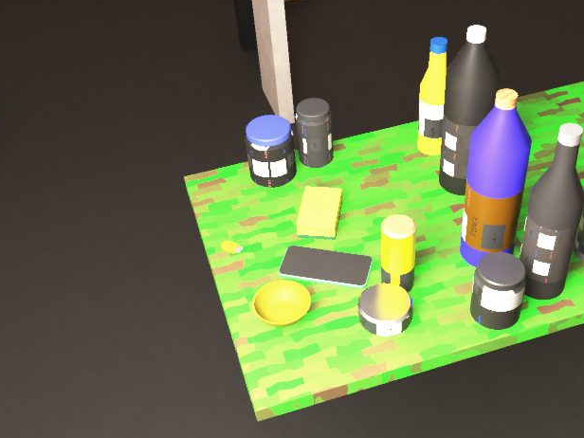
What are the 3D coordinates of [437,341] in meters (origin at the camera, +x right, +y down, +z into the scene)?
(0.220, 0.185, 1.158)

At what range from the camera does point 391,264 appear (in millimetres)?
1185

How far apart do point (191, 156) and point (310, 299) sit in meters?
1.843

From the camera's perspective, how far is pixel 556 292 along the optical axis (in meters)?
1.196

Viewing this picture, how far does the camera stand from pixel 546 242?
1121 mm

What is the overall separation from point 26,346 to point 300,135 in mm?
1313

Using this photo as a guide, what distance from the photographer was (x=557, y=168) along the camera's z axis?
3.475ft

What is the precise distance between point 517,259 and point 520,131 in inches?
7.41

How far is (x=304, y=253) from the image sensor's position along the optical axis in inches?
51.49

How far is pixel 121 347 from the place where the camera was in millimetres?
2295

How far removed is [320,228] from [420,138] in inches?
12.15

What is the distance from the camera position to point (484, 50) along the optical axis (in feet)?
4.040

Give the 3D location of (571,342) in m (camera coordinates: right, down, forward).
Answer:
(0.795, 0.352, 2.178)

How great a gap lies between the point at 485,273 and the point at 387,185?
1.200 ft

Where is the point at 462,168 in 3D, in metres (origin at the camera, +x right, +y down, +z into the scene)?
(0.301, -0.090, 1.356)

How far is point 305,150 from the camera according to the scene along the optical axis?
4.792 ft

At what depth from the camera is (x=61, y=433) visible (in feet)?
6.857
